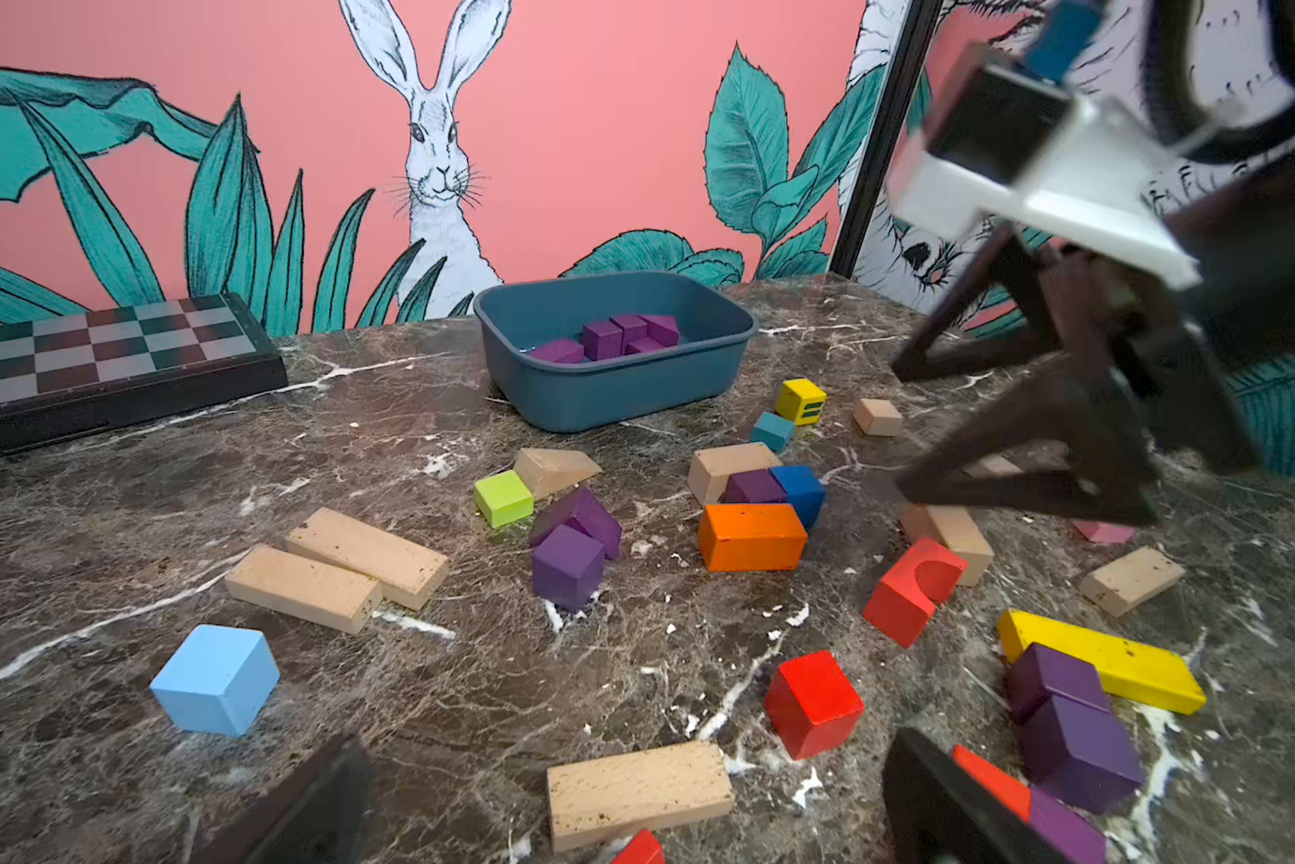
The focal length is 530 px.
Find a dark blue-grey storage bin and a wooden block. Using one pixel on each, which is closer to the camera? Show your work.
Dark blue-grey storage bin: at (566, 397), depth: about 40.8 cm
Wooden block: at (613, 796), depth: about 21.0 cm
Comparison: 21.0 < 40.8
Answer: wooden block
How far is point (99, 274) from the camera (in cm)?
44.9
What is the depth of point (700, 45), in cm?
60.3
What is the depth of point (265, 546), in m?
0.308
